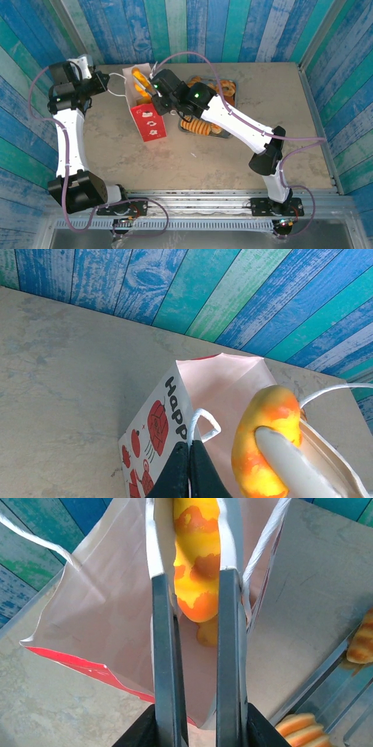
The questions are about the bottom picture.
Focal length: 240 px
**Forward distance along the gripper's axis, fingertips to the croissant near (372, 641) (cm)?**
22 centimeters

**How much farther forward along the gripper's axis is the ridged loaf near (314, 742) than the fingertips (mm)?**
128 millimeters

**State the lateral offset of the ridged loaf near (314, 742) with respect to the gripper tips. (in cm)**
right 14 centimeters

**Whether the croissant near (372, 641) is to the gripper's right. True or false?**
true

